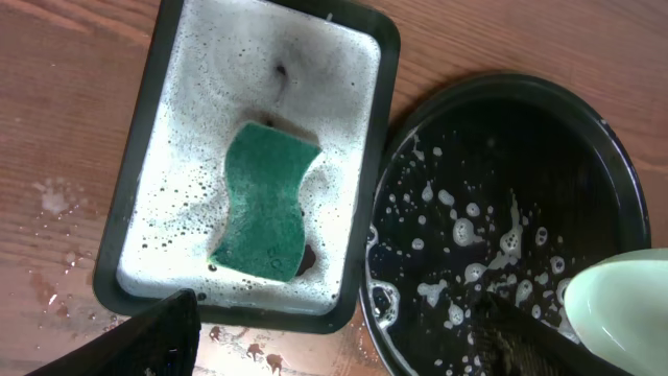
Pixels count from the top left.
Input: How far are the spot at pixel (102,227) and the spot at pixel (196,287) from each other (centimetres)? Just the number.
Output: 9
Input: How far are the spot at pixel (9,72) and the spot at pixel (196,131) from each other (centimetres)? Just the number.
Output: 14
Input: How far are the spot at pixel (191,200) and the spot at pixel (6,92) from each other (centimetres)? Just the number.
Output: 15
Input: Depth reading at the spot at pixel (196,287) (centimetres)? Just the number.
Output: 26
